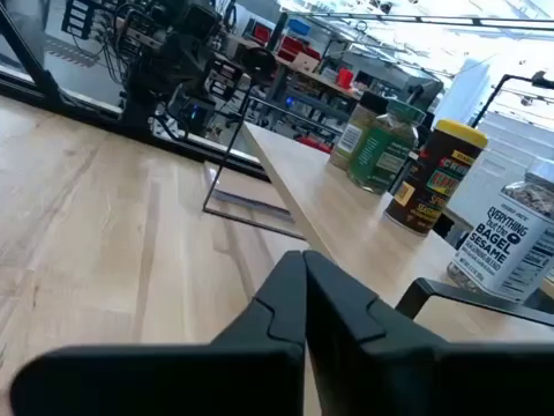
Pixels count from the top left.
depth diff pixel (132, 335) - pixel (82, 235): -0.08 m
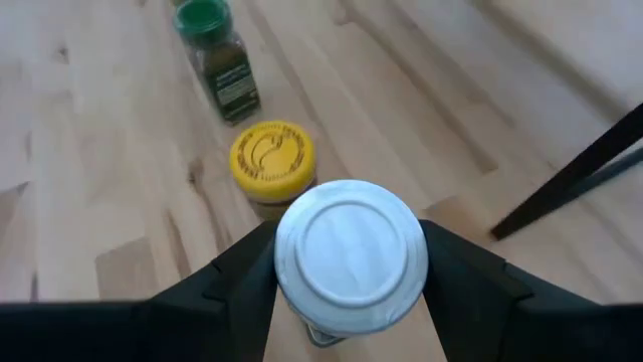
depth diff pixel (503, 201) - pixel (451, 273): 0.21 m
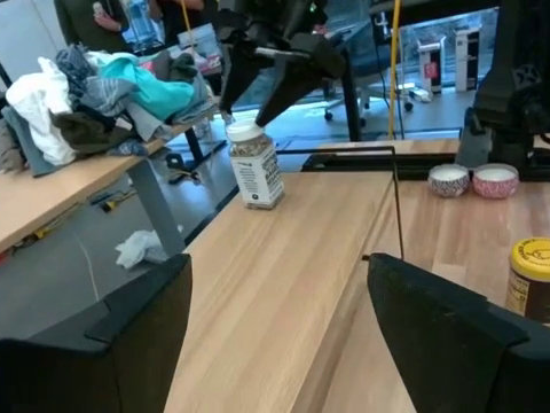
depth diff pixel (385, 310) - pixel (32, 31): -3.32 m
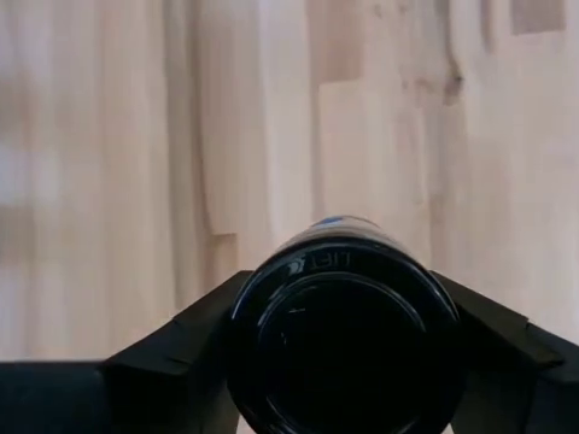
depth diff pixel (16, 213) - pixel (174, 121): -0.15 m
